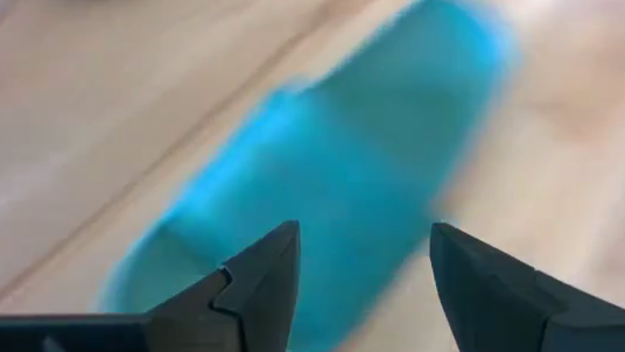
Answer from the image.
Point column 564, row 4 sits 274 mm from the camera.
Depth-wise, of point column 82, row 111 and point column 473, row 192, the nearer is point column 82, row 111.
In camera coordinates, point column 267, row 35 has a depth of 223 mm.
